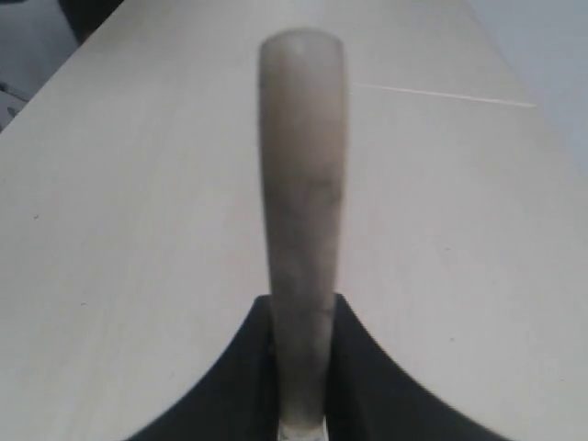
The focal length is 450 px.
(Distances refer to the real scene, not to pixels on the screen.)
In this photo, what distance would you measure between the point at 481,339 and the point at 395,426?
366 millimetres

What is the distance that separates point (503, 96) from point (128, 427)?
675mm

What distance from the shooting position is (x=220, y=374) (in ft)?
0.27

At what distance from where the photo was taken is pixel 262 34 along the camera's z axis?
0.79 meters

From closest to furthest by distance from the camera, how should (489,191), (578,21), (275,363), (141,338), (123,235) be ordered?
(275,363) → (141,338) → (123,235) → (489,191) → (578,21)

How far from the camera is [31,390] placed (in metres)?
0.32

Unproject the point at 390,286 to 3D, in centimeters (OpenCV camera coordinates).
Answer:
(9.0, 7.7, 41.8)

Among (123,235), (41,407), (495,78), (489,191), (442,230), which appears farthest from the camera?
(495,78)

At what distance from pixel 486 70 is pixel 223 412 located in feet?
2.70

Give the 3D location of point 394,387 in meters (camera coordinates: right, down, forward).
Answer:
(0.017, 0.030, 0.075)

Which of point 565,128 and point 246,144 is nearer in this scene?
point 246,144

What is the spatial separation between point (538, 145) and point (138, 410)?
0.58 metres

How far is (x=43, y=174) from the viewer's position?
1.573 feet

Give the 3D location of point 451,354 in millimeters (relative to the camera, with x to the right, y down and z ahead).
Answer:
(130, 124, 375)

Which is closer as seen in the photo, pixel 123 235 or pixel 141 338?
pixel 141 338

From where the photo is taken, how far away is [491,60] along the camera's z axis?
809 millimetres

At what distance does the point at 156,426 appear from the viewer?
66mm

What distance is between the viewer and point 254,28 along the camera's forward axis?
2.648 feet

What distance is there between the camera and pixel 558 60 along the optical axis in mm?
643

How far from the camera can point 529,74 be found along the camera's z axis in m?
0.71

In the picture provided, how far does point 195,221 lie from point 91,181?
12.5cm

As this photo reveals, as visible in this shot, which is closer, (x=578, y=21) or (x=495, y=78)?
(x=578, y=21)

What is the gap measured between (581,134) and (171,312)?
541mm
